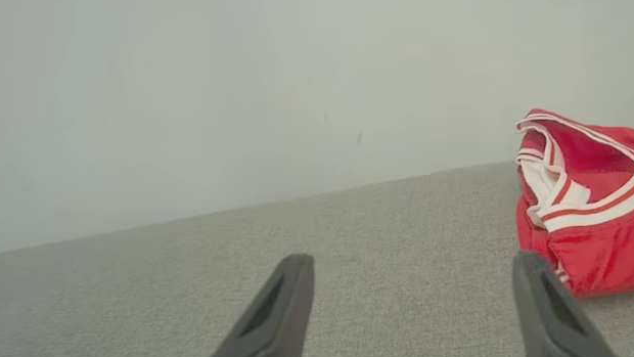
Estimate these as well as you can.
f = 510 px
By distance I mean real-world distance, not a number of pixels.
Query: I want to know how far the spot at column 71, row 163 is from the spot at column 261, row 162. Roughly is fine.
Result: 0.24 metres
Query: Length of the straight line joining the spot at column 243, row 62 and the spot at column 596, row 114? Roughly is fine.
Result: 0.40 metres
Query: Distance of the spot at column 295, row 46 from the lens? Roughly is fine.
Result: 0.57 metres
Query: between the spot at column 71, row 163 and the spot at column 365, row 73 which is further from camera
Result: the spot at column 71, row 163
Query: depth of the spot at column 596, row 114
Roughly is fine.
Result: 0.52 metres
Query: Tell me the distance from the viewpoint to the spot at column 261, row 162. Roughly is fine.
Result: 0.64 metres
